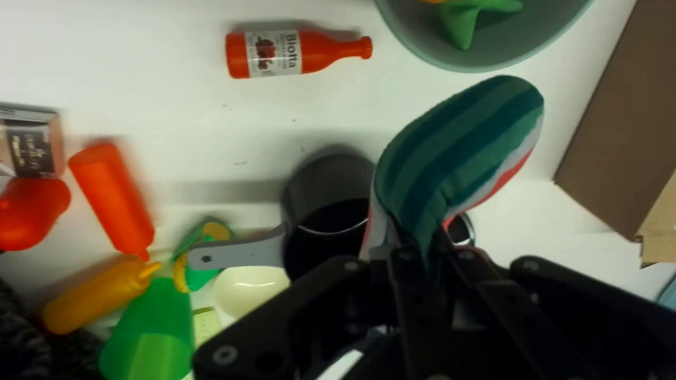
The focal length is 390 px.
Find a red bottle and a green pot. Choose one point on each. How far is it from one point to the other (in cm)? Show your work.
Red bottle: pixel (322, 50), depth: about 28.6 cm
Green pot: pixel (483, 55), depth: about 26.4 cm
Gap in the image plane: about 11.1 cm
Depth gap = 28.6 - 26.4 = 2.2 cm
Distance = sqrt(gap in the image plane^2 + depth gap^2) = sqrt(11.1^2 + 2.2^2) = 11.3 cm
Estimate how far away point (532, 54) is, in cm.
25.7
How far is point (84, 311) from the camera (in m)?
0.347
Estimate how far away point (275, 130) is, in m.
0.337
